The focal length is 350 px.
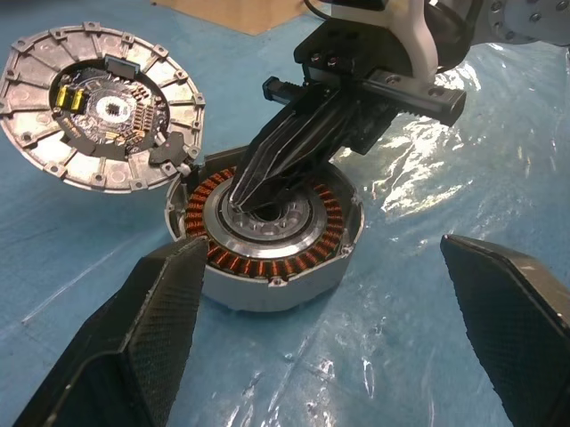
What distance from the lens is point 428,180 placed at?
24.6 centimetres

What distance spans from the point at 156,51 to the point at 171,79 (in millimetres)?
17

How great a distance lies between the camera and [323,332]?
0.16m

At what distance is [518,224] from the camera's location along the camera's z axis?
0.22m

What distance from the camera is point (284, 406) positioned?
0.449 feet

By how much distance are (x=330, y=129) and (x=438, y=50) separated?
0.236 feet

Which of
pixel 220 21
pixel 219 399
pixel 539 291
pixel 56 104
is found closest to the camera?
pixel 539 291

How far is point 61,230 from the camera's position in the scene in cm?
18.4

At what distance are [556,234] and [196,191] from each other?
0.22 m

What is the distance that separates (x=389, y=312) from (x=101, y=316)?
0.14 meters

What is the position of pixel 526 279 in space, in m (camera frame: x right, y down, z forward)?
(0.047, 0.013, 0.068)

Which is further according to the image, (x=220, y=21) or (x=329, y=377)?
(x=220, y=21)

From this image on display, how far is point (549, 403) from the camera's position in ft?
0.20

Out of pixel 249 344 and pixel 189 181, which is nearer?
pixel 249 344

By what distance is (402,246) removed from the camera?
200mm

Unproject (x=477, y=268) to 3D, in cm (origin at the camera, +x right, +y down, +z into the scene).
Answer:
(4.5, 1.2, 8.2)

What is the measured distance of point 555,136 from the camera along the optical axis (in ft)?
1.01

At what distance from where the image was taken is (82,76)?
0.553 feet

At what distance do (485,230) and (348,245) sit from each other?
0.11m

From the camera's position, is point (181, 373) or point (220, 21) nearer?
point (181, 373)

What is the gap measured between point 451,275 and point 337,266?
2.39 inches

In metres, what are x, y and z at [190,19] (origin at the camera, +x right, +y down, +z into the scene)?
(-0.117, -0.239, 0.422)

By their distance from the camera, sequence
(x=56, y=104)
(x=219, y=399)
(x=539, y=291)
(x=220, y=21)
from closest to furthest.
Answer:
(x=539, y=291)
(x=219, y=399)
(x=56, y=104)
(x=220, y=21)
